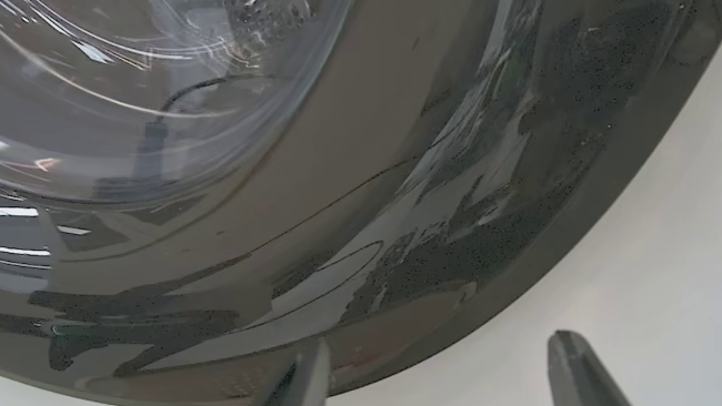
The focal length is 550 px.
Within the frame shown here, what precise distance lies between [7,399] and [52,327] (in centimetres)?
15.6

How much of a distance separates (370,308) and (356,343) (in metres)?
0.022

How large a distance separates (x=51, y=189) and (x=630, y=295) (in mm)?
270

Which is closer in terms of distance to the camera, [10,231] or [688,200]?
[688,200]

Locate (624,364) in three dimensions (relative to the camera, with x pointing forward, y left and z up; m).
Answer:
(0.246, -0.129, -0.079)

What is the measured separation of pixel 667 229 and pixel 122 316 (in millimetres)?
245

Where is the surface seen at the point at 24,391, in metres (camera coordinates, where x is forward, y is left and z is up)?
(0.368, 0.218, -0.124)

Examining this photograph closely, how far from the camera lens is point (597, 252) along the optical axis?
0.717ft

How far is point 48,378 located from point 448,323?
208 millimetres

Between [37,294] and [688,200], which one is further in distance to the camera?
[37,294]

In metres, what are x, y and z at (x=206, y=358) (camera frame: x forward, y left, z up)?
(0.261, 0.072, -0.074)

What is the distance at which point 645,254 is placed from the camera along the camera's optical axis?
0.214 meters

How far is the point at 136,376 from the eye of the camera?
10.78 inches

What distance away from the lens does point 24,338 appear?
279 millimetres

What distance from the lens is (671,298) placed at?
0.723ft

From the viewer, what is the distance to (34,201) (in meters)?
0.273

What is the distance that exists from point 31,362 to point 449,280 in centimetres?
21.8

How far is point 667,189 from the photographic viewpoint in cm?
19.6

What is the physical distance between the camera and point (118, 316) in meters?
0.265

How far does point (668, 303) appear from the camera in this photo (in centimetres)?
22.2
